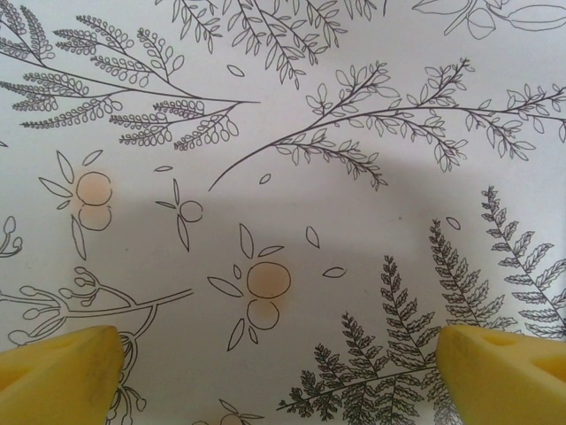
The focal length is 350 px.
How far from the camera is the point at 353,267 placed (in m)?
0.10

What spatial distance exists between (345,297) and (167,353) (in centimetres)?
5.5

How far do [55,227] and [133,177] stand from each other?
2.7 cm

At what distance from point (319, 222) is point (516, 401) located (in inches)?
2.41

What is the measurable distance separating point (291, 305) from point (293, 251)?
0.02 metres

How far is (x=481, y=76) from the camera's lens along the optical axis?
10.6 cm

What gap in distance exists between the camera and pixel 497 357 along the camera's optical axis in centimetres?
7.5

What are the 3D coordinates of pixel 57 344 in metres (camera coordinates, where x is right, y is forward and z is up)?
(-0.048, 0.071, -0.027)

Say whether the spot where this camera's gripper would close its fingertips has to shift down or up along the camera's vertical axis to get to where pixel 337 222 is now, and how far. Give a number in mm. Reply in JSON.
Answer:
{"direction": "up", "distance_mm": 31}

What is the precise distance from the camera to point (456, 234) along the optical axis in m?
0.10

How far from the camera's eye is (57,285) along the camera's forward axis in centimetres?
10.0

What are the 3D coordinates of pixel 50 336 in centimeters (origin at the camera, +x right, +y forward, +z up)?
(-6.8, 9.9, -3.6)

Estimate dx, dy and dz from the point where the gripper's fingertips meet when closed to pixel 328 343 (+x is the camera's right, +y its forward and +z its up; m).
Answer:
(0.011, 0.008, -0.004)

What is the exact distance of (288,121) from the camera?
4.07 inches

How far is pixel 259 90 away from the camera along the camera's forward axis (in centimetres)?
10.4

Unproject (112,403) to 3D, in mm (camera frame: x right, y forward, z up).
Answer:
(-50, 99, -55)

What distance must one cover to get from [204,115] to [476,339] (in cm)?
9.4

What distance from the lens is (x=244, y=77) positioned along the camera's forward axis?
0.10m

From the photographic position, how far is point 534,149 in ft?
0.34

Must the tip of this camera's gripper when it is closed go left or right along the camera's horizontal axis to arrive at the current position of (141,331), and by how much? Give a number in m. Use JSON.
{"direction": "left", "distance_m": 0.044}

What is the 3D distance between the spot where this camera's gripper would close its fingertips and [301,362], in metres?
0.01

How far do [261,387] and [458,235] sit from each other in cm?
7.4
